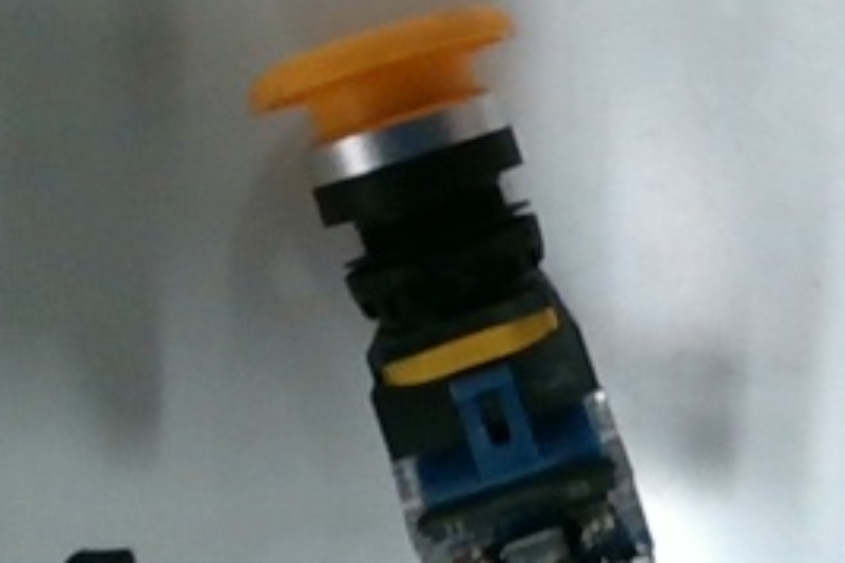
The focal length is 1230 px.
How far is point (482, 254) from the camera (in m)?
0.17
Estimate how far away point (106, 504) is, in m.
0.20
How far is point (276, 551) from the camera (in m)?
0.20
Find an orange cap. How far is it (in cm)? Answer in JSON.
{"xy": [409, 68], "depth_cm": 17.4}
